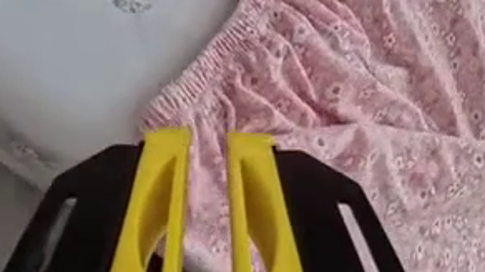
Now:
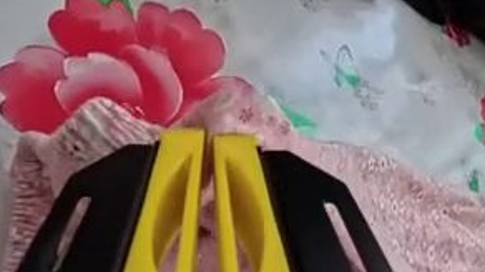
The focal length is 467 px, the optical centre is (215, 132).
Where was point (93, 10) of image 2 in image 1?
out of view
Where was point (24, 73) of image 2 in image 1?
out of view
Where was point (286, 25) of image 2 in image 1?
out of view
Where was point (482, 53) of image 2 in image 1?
out of view
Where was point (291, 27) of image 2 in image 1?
out of view
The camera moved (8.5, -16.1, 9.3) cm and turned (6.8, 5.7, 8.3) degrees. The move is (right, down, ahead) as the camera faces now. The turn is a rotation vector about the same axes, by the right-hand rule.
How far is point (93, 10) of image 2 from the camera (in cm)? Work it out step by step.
In image 1: out of view, so can't triangulate
Depth ≈ 31.7 cm
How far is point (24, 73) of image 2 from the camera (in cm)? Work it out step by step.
In image 1: out of view, so can't triangulate
Depth ≈ 28.0 cm
